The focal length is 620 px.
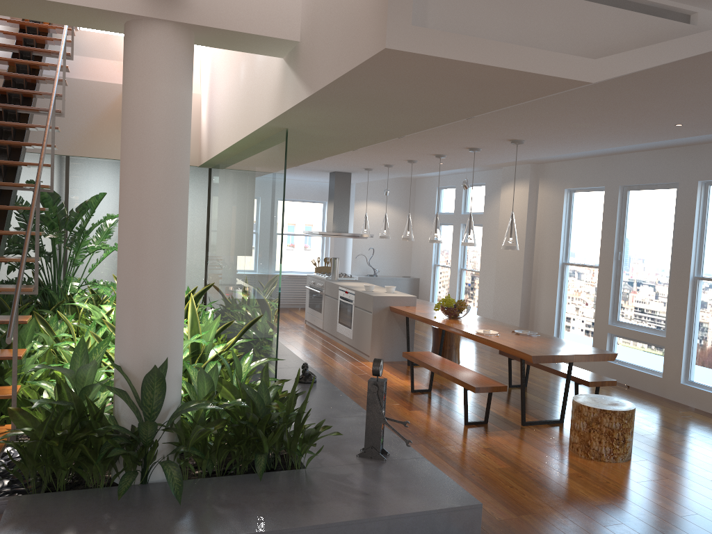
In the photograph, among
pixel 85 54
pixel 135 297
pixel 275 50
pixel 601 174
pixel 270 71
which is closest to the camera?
pixel 135 297

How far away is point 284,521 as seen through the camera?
105 inches

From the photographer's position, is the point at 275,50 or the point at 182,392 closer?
the point at 275,50

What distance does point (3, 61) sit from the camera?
5543 mm

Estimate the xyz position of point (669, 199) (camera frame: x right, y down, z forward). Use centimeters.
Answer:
(346, -75, 679)

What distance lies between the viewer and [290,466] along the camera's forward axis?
133 inches

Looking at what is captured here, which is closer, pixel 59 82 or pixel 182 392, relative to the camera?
pixel 182 392

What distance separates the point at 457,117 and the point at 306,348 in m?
5.55

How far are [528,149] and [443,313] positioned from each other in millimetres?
2017

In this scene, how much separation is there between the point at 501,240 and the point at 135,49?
24.0 ft

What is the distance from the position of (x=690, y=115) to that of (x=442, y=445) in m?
2.95

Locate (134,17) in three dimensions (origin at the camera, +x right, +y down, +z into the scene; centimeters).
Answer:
(-102, -115, 285)

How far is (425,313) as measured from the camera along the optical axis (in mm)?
7239

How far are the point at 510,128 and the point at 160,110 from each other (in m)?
3.01

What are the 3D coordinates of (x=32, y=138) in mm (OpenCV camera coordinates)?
(-3408, -1351, 6493)

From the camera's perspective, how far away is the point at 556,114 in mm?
4310

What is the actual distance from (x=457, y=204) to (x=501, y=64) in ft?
28.8

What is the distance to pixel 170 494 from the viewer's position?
114 inches

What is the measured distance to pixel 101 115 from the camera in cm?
671

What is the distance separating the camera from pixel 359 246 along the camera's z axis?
1216cm

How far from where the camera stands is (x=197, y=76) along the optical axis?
718 cm

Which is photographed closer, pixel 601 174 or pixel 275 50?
pixel 275 50

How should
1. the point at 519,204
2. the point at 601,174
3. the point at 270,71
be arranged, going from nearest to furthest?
the point at 270,71 < the point at 601,174 < the point at 519,204
